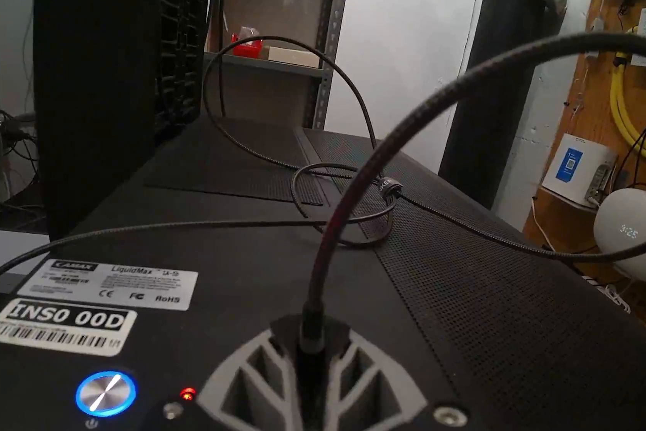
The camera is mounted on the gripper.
Query: open gripper how much for the blue-lit button? (in millimeters) Tell me briefly.
Result: That'd be about 18 mm.
Query: please estimate depth for the blue-lit button
(in millimeters) Tell me briefly.
Result: About 106 mm from the camera.
